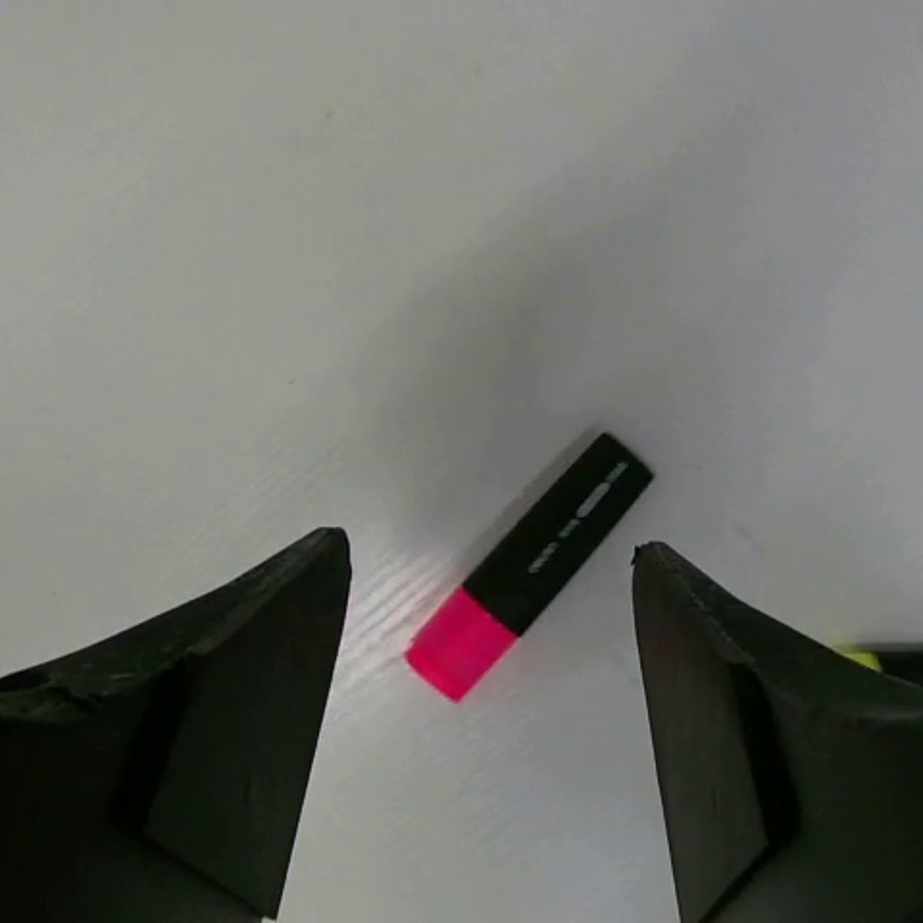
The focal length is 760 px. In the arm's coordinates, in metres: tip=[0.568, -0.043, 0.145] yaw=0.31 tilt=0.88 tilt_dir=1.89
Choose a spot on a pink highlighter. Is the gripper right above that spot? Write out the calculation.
Pink highlighter: pixel (545, 548)
Going straight down, the gripper lands at: (505, 514)
Offset right in the picture ≈ 0.014 m
Offset up in the picture ≈ -0.011 m
Picture right, in the arm's axes = (cos(yaw), sin(yaw)) = (cos(0.31), sin(0.31)) = (0.952, 0.305)
Picture up, in the arm's axes = (-sin(yaw), cos(yaw)) = (-0.305, 0.952)
Move = offset right × picture right + offset up × picture up = 0.014 × (0.952, 0.305) + (-0.011) × (-0.305, 0.952) = (0.017, -0.006) m
Target = tip + move = (0.568, -0.043) + (0.017, -0.006) = (0.585, -0.049) m
Distance to move = √(0.017² + (-0.006)²) = 0.018 m
Lined up (within 0.02 m)? 0.018 < 0.02, so yes
